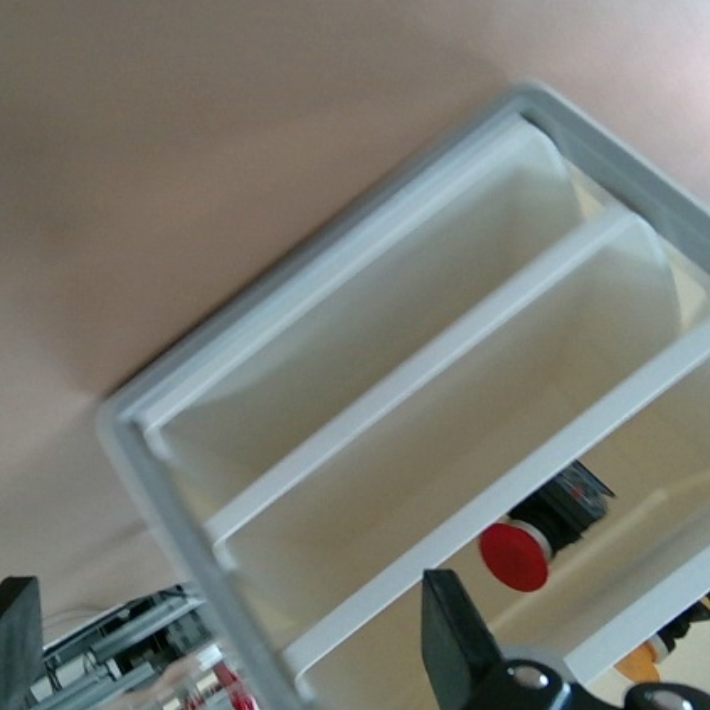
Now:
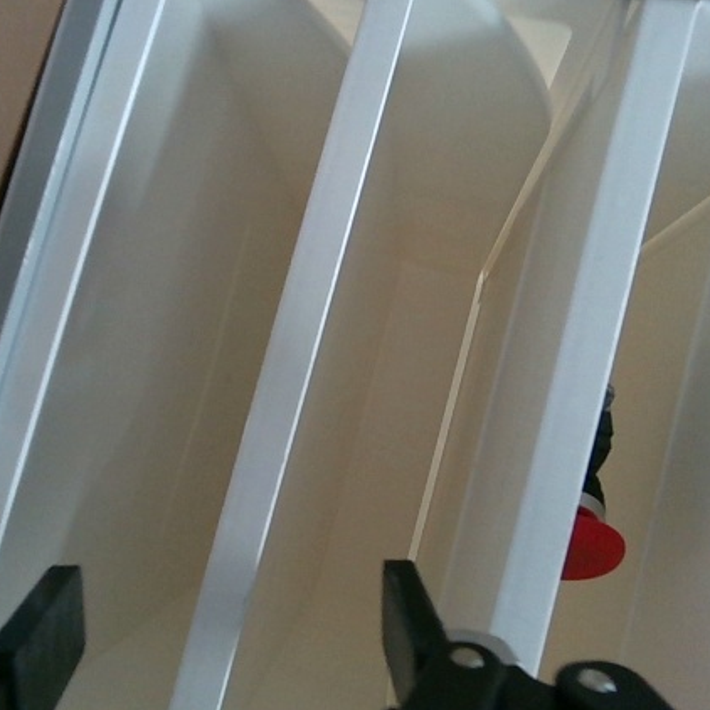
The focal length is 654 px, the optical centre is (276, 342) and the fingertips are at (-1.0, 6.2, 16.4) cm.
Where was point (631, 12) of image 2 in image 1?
out of view
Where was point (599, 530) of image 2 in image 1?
[536, 558]
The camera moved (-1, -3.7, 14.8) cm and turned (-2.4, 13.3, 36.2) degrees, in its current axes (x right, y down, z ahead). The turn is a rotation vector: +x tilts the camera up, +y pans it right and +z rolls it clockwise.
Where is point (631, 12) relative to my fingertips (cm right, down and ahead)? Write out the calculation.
Same point in image 1: out of view, so can't triangulate
Depth by eye ≈ 16.6 cm
Right of the camera ≈ 9.1 cm
Down from the camera ≈ -8.5 cm
Offset = (right, down, depth) - fingertips = (9.1, -8.5, 16.6) - (-1.0, 6.2, 16.4) = (10.1, -14.7, 0.2) cm
Would closing now pinch that exact spot? no
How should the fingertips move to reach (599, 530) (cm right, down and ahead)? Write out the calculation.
Same point in image 1: (536, 558)
Lens distortion: small
Corrected for the turn = (536, 558) rotated by (2.4, -13.3, -36.2) degrees = (441, 380)
Shift in x = 441 - 599 = -158 px
Pixels from centre = 441 - 276 = 165 px
Depth = (focal length · move right - pixels from centre · move ahead) / shift = (654 · (-1) - 165 · 14.8) / (-158) = (-654 - 2442) / (-158) = -3096 / (-158) = 19.6 cm
Right of the camera = (x - centre x) · depth / focal length = (599 - 276) · 19.6 / 654 = 9.7 cm
Down from the camera = (y - centre y) · depth / focal length = (530 - 342) · 19.6 / 654 = 5.6 cm
Offset = (right, down, depth) - fingertips = (9.7, 5.6, 19.6) - (-1.0, 6.2, 16.4) = (10.7, -0.6, 3.2) cm
Would closing now pinch that exact spot? no
